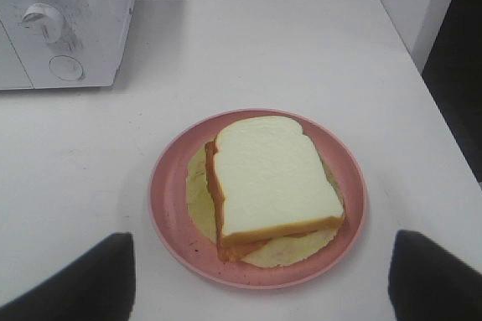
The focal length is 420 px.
Please state the horizontal and vertical adjustment that aligns the gripper's axis with the microwave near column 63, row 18. In m, please.
About 0.198 m to the left and 0.046 m up.
depth from camera for the pink plate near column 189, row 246
In m, please.
About 0.380 m from the camera.
The pink plate - right of the hand or not?
No.
How far forward is the microwave, measured from the fingertips along where the gripper points in m?
Approximately 0.358 m.
